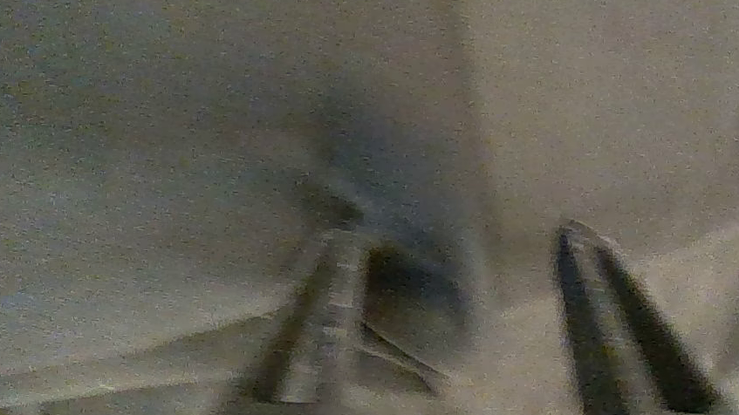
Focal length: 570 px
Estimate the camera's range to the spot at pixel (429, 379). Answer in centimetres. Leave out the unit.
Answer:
21.0
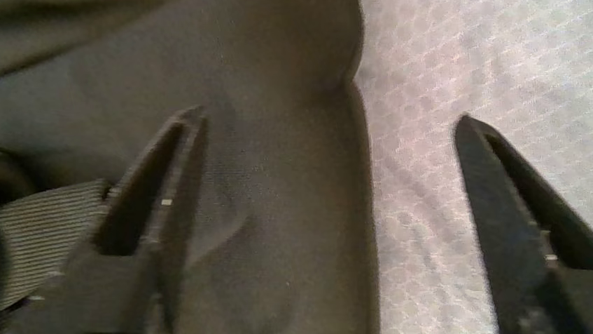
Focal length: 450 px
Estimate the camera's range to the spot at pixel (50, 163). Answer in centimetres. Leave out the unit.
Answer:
18.0
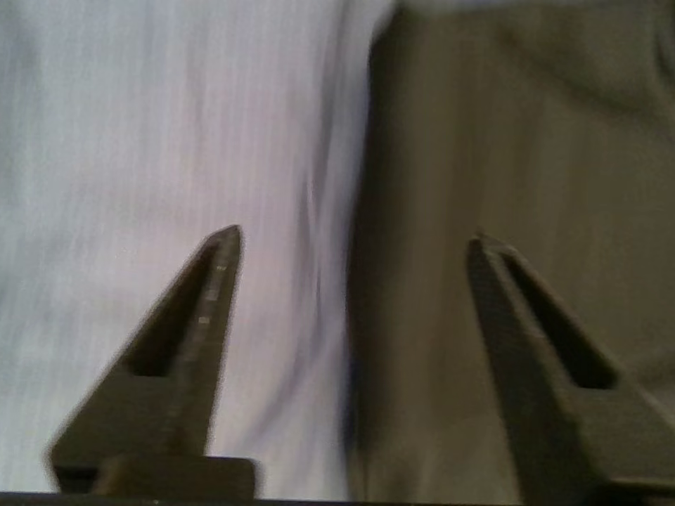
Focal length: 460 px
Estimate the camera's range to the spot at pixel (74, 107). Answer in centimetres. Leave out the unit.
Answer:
20.9
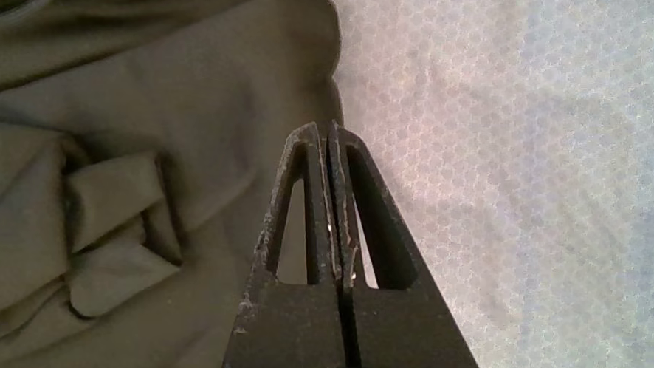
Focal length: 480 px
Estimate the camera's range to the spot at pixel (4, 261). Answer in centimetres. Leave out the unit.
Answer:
21.5
